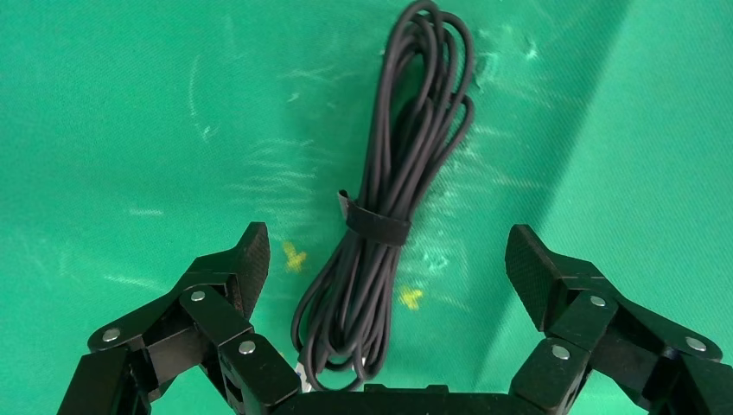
the spot at pixel (x=604, y=203) z distance from camera: 18 cm
the spot at pixel (x=225, y=64) distance from viewpoint: 18 cm
the spot at pixel (x=635, y=175) observed depth: 17 cm
